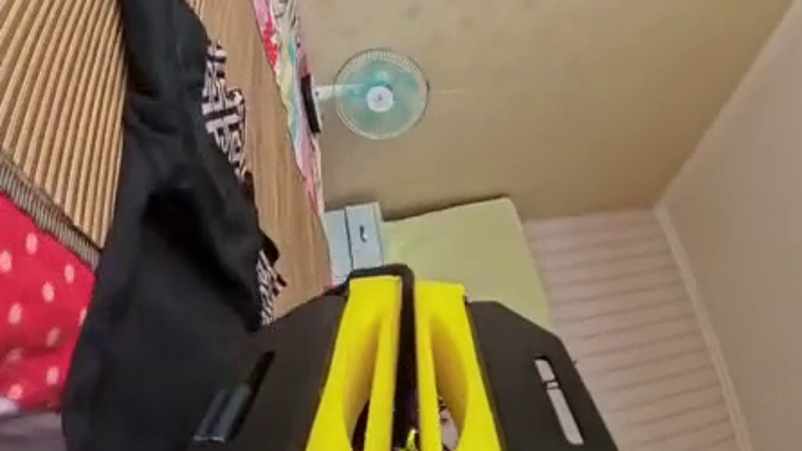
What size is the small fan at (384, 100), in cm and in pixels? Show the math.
Real size ~ 36.9 cm
Edges: (346, 61), (412, 128)
Size in the image = sqrt((412 - 346)**2 + (128 - 61)**2) = 94 px
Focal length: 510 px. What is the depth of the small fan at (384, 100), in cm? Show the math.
Distance from the camera = focal length * real size / size in the image = 510 * 36.9 / 94 = 200.2 cm
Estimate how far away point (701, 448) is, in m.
2.978
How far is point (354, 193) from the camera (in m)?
2.890
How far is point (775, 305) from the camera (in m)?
2.539
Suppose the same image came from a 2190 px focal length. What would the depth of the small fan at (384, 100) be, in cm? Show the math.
Distance from the camera = focal length * real size / size in the image = 2190 * 36.9 / 94 = 859.7 cm
